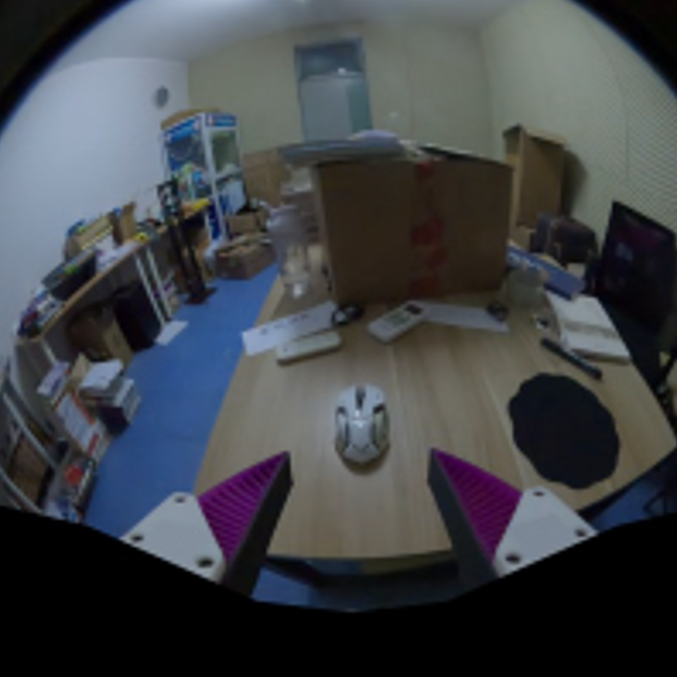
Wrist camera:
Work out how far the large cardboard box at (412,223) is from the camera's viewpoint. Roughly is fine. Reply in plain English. It's roughly 22 inches from the lens.
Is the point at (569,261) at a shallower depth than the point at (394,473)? no
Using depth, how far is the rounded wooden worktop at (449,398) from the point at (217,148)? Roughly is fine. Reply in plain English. Just about 146 inches.
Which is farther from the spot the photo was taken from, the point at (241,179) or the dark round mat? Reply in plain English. The point at (241,179) is the more distant one.
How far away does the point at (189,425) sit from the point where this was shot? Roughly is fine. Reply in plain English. Close to 54 inches.
